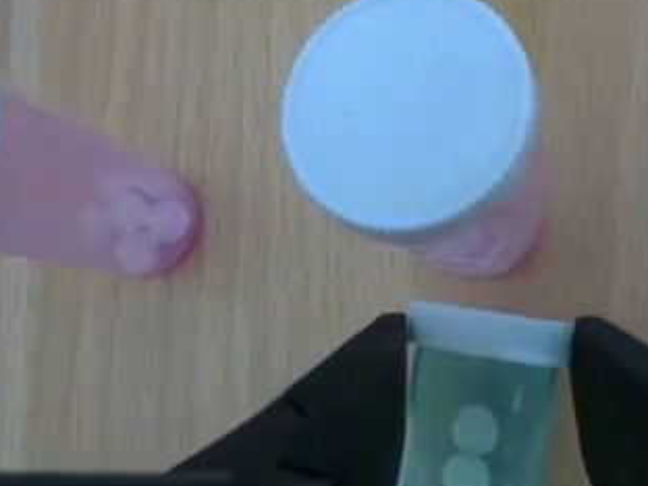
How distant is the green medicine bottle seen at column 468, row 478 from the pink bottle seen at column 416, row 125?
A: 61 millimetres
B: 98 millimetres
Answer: A
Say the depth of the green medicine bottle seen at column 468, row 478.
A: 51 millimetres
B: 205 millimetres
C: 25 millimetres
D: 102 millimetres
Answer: D
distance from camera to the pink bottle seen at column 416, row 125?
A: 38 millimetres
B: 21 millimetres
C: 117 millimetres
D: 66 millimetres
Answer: D
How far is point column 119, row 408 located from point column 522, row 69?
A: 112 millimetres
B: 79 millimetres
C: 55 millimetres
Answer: A
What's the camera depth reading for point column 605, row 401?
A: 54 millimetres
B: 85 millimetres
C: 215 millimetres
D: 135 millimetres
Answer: B
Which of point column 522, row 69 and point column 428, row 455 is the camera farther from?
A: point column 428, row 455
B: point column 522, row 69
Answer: A
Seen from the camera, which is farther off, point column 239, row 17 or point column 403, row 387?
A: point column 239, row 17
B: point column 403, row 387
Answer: A
